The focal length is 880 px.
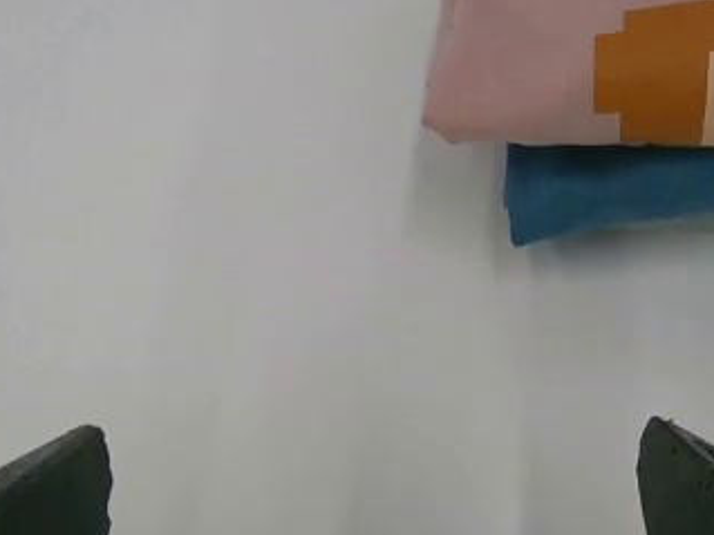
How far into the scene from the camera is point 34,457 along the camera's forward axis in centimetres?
12.6

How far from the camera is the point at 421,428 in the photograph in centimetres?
25.7

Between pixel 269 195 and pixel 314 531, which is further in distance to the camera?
pixel 269 195

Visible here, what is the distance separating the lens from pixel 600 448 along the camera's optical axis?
0.245 meters

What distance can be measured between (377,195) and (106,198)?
0.102 meters

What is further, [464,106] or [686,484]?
[464,106]

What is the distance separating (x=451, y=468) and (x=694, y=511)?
13.2cm

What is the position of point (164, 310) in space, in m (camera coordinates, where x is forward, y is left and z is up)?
(0.297, 0.064, -0.015)

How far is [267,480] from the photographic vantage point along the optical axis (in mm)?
256

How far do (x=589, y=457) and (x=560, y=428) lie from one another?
1.2 centimetres

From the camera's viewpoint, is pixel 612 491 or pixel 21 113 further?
pixel 21 113

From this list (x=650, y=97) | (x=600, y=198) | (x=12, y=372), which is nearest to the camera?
(x=650, y=97)

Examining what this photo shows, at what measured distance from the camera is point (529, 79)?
23.4cm

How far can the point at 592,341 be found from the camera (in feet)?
0.868

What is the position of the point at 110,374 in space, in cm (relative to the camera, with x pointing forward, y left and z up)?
(28.6, 7.9, -3.5)

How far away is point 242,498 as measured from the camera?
254 mm

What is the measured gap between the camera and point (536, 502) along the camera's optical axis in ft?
0.783

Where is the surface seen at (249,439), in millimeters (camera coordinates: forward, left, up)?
(264, 32, -52)

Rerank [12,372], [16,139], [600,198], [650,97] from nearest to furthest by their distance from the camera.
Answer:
[650,97] < [600,198] < [12,372] < [16,139]

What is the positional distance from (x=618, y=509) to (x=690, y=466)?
119mm

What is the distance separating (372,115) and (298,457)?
139 millimetres

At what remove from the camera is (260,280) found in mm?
298

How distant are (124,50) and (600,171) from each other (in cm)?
22.0
